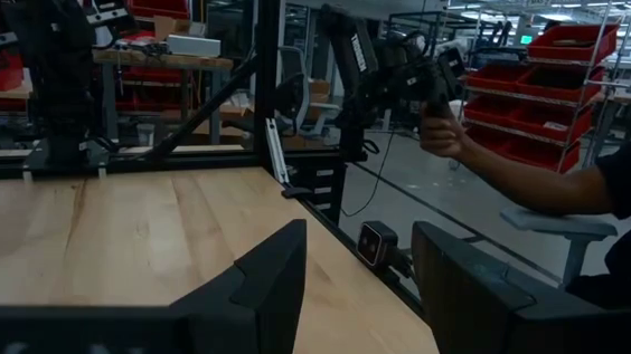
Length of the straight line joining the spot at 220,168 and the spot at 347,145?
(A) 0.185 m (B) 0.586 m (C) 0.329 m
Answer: C
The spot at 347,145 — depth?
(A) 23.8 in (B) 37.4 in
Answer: B
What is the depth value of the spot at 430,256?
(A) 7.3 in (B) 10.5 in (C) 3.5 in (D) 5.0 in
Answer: C
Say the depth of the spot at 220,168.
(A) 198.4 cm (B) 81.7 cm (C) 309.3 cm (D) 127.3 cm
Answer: B
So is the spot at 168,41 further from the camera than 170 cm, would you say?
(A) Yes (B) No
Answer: A
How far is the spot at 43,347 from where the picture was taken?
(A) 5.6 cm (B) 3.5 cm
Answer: B
